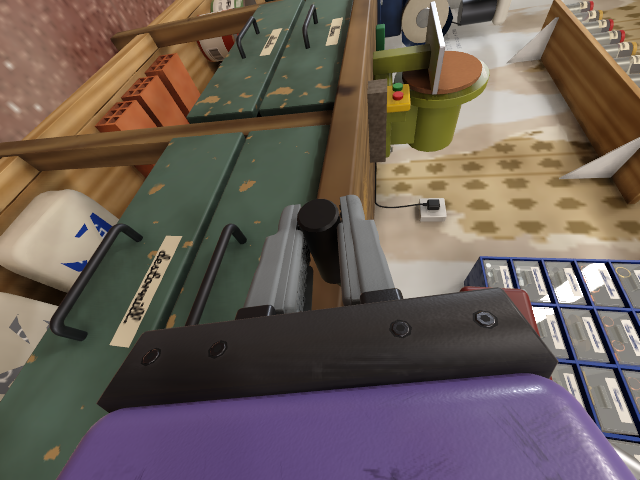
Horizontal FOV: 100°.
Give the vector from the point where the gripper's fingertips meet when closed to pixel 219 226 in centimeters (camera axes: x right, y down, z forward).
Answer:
(-12.5, -0.6, 17.2)

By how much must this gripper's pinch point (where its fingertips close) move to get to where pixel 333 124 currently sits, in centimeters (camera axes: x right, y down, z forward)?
(1.5, -14.2, 19.9)

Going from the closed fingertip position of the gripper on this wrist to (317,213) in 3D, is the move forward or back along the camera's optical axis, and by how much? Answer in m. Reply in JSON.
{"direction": "back", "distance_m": 0.029}

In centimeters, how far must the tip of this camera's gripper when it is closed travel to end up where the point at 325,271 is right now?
2.9

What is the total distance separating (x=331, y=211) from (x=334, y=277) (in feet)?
0.167

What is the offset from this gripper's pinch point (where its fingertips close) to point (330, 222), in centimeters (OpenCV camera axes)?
(0.2, 0.3, -3.3)

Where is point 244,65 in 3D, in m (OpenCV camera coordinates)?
(-0.159, -0.367, 0.562)

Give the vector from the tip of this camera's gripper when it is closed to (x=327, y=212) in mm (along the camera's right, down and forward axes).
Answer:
(1, -2, -30)

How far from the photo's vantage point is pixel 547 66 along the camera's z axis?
1263 mm

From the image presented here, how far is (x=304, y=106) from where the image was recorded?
0.440 m

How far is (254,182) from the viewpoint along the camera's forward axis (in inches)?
14.04

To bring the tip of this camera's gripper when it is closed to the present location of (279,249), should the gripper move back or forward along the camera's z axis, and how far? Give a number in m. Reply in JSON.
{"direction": "back", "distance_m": 0.042}

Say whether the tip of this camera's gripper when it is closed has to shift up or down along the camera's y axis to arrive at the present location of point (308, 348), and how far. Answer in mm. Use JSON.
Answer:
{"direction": "down", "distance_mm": 35}

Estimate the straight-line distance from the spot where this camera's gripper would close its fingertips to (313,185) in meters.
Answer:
0.189

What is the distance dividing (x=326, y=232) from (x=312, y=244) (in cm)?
1.3

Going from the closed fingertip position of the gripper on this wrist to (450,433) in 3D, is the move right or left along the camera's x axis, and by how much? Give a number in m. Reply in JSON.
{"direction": "right", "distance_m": 0.018}

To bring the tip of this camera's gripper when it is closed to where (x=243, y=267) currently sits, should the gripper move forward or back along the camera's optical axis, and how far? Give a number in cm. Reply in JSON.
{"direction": "forward", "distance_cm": 13.3}

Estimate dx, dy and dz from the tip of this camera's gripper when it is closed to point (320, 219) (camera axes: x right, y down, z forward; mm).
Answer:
(-2, 1, -31)

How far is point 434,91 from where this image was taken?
618 millimetres
